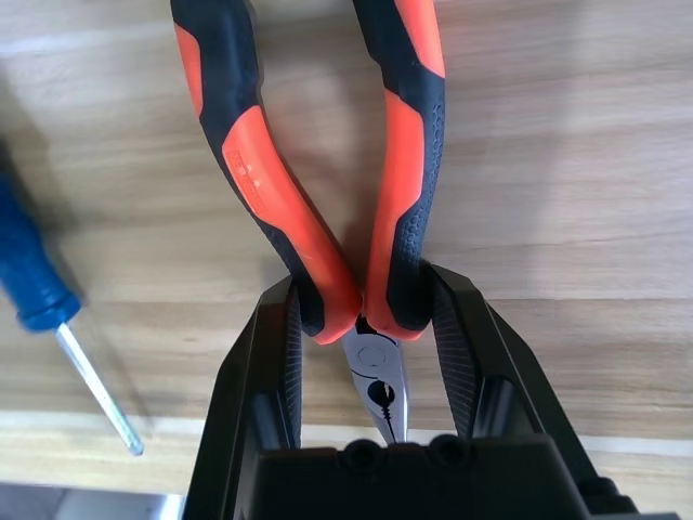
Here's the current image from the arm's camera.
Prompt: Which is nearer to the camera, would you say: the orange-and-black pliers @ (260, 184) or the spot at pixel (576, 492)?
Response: The spot at pixel (576, 492)

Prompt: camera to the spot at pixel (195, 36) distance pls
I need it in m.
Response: Around 0.091 metres

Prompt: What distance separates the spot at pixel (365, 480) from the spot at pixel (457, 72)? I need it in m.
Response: Around 0.092 metres

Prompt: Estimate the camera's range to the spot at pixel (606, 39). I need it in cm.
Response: Around 9.7 centimetres

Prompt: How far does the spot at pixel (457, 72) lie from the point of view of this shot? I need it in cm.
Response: Around 10.4 centimetres

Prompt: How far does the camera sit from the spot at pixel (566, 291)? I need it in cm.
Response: Around 12.7 centimetres

